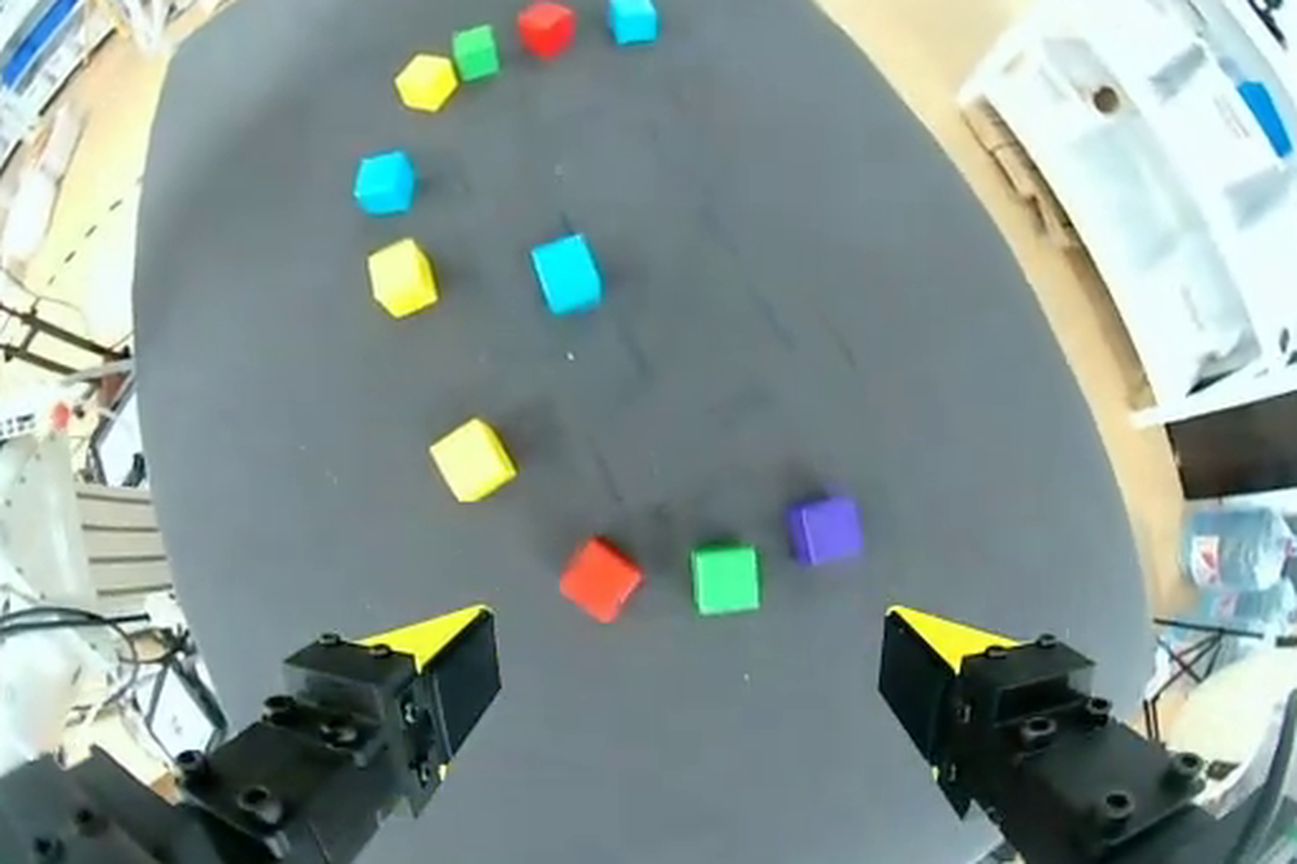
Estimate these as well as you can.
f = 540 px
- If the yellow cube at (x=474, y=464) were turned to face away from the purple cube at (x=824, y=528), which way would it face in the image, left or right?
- left
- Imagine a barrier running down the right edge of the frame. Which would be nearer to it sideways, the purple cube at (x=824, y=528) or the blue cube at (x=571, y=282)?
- the purple cube
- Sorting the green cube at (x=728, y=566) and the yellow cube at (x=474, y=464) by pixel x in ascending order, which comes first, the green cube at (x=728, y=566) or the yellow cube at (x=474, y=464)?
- the yellow cube
